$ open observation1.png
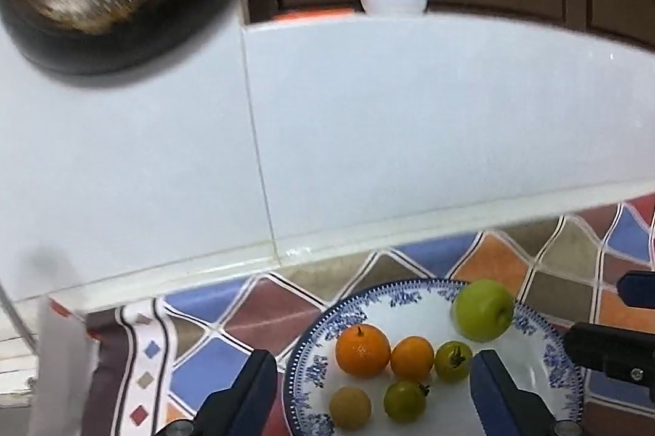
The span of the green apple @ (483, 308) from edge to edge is 2.0 inches.
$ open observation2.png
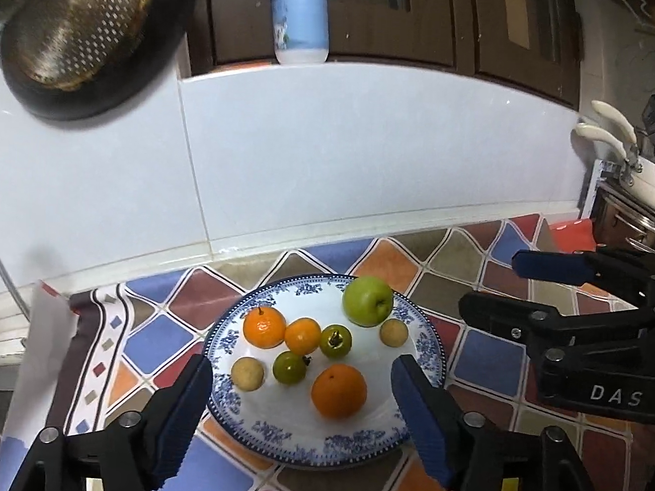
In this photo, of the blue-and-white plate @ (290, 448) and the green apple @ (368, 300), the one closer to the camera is the blue-and-white plate.
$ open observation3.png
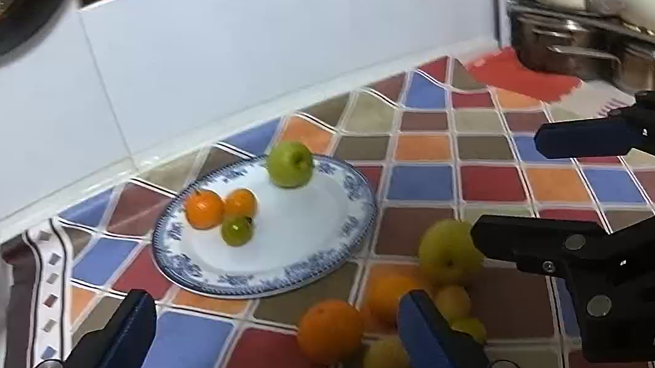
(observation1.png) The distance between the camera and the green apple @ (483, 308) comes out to 10.9 inches.
